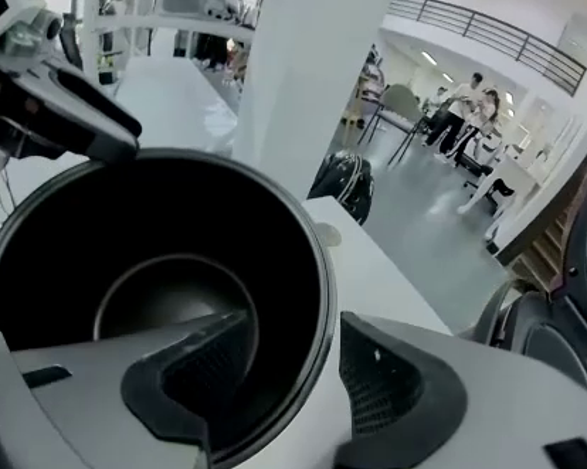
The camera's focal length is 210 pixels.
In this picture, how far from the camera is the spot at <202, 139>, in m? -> 0.774 m.
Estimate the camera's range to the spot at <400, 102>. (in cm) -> 172.4 cm.
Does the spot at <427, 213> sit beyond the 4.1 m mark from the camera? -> No.
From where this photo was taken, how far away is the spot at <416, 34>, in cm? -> 359.6 cm.
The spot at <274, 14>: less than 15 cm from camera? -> No.
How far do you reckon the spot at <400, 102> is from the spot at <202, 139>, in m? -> 1.923 m.
